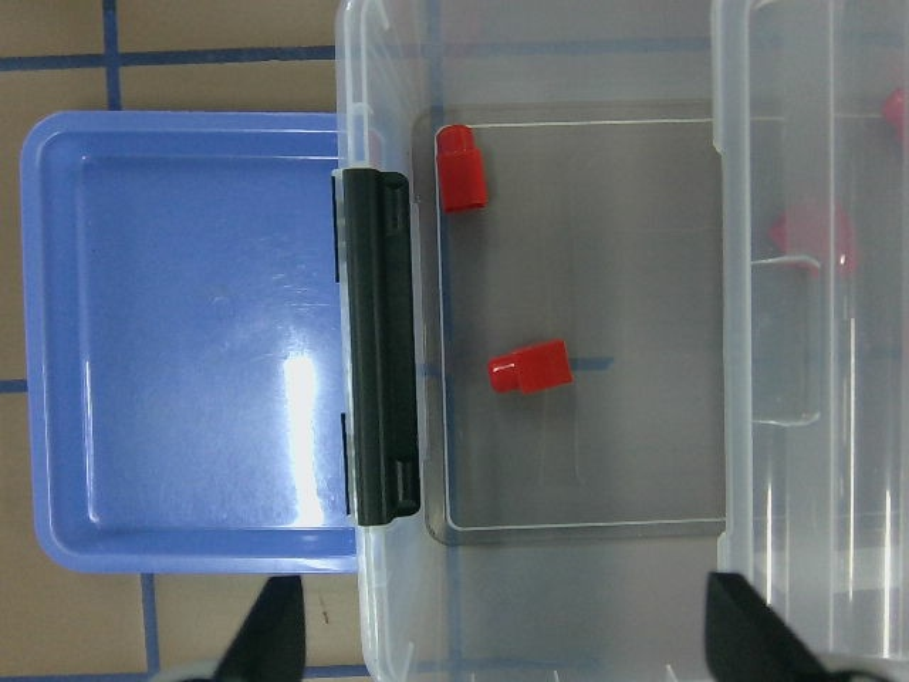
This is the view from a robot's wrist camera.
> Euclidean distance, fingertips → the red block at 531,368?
31.1 cm.
